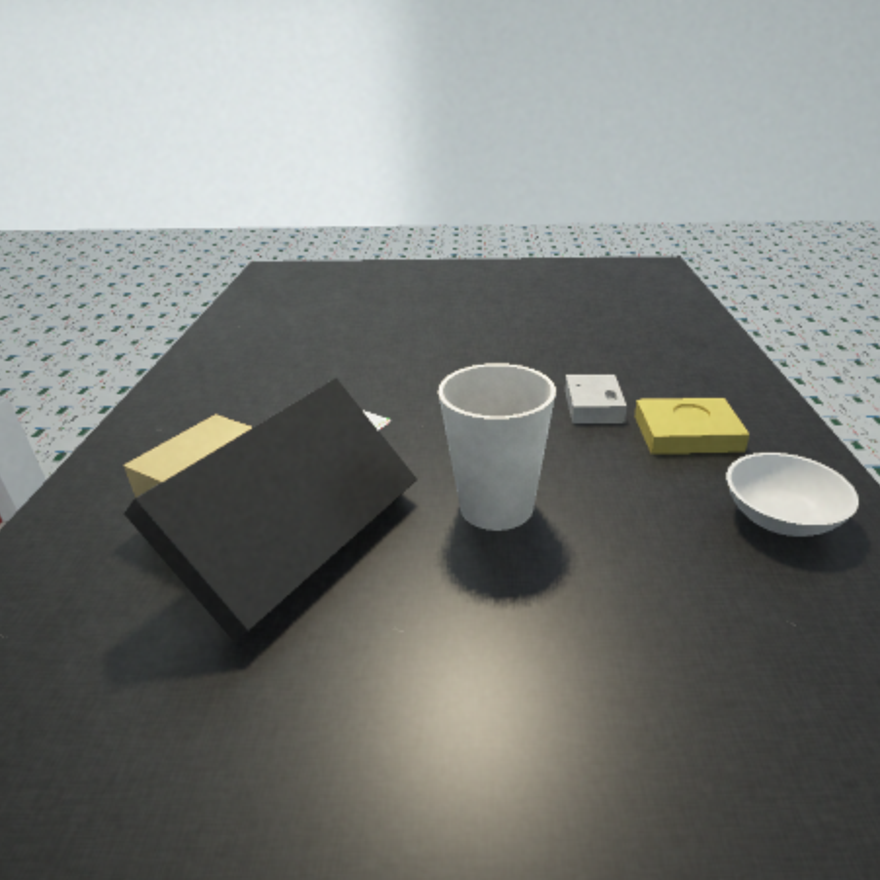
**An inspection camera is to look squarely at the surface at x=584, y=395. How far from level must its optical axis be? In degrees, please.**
~89 deg

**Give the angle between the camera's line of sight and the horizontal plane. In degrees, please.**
~32 deg

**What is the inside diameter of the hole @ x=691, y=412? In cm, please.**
~3.3 centimetres

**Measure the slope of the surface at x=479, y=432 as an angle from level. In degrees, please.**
~83 deg

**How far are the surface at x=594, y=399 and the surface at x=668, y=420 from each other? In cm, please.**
~7.3 centimetres

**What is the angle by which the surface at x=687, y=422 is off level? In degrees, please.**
~5 deg

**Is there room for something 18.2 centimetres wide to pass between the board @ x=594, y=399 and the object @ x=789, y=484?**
no

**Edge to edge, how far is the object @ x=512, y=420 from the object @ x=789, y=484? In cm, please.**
~13.9 centimetres

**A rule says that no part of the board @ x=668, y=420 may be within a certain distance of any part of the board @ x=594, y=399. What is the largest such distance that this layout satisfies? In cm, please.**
~1.2 centimetres

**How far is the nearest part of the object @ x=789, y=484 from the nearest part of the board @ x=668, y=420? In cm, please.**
~4.6 centimetres

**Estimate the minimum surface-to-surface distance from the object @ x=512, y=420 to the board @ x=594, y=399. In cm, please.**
~11.5 centimetres

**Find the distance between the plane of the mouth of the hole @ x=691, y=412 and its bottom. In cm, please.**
~0.3 centimetres

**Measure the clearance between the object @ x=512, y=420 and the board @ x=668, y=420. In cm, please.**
~12.3 centimetres

